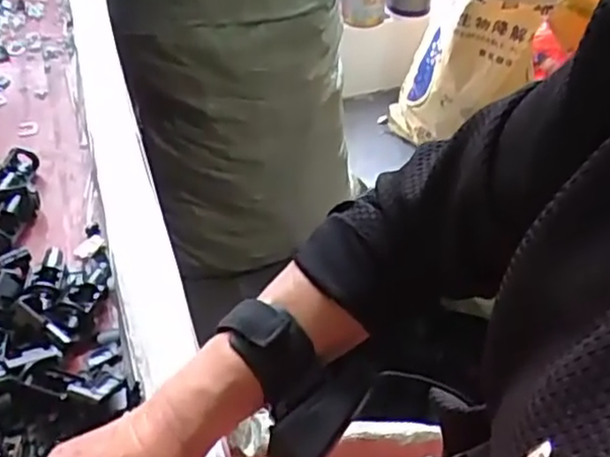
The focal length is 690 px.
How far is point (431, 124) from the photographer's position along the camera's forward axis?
1.647 m

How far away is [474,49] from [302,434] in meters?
1.231

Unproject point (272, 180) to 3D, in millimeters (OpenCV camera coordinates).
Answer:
(-60, -88, 1264)

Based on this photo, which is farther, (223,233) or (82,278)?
(223,233)

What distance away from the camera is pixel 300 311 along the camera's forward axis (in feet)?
1.226

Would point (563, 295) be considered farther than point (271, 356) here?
No

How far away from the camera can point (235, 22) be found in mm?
1032

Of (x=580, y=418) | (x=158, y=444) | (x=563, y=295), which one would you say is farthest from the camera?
(x=158, y=444)

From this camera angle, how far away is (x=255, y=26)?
3.410 feet

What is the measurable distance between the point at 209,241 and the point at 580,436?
118.3cm

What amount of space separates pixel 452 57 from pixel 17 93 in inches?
38.29

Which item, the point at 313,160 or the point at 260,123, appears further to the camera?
the point at 313,160

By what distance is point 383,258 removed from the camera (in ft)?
1.193

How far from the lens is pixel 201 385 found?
13.81 inches

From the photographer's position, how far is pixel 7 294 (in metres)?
0.496

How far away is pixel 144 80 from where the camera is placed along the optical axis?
1.145 meters

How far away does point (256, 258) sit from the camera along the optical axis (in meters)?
1.398

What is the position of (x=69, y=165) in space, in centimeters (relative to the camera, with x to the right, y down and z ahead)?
(-21.8, -5.8, 64.5)

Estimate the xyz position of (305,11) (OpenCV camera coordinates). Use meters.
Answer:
(0.000, -0.332, 1.049)

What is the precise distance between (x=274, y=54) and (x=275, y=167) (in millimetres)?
230

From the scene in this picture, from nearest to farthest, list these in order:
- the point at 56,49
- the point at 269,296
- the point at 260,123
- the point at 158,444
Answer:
the point at 158,444
the point at 269,296
the point at 56,49
the point at 260,123

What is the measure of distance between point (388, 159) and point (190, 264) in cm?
65.3

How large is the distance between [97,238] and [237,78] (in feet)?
1.931
